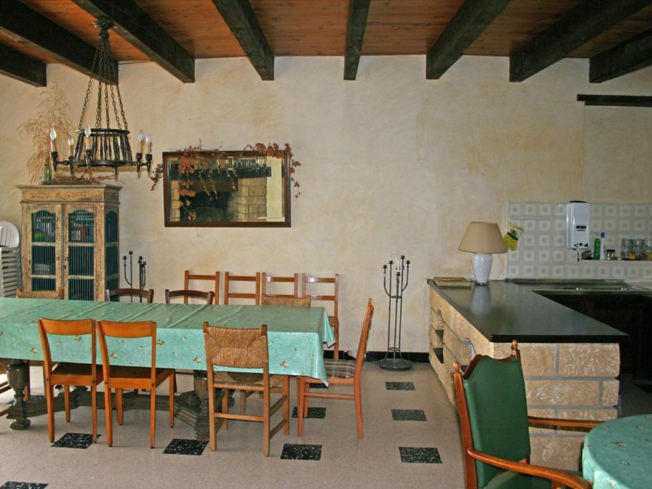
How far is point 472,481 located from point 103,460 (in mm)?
2169

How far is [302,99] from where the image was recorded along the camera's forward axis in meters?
4.93

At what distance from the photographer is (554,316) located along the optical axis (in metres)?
3.29

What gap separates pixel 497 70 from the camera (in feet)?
15.9

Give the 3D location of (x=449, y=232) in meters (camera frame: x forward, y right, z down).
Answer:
(4.94, 1.17, -0.12)

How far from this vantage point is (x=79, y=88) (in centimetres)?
516

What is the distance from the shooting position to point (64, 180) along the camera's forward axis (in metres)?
4.98

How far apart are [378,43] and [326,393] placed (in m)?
2.96

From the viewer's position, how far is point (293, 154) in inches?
195

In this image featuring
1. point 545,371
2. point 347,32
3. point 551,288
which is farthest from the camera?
point 551,288

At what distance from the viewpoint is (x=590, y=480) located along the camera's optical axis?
1617mm

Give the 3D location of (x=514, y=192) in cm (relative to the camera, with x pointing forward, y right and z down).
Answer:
(489, 177, -48)

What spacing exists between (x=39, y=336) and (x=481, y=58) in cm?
430

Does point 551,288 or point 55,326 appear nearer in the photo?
point 55,326

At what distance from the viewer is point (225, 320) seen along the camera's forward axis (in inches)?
137

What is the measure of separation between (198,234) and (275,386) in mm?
2371

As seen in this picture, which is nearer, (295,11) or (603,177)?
(295,11)

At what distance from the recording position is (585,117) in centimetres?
489

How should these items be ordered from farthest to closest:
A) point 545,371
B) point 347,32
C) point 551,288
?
point 551,288
point 347,32
point 545,371

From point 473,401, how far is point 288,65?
3922 mm

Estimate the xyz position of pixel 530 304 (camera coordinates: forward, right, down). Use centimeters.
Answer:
(371, 145, 43)

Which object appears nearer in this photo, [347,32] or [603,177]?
[347,32]

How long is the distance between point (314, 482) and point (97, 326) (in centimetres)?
151
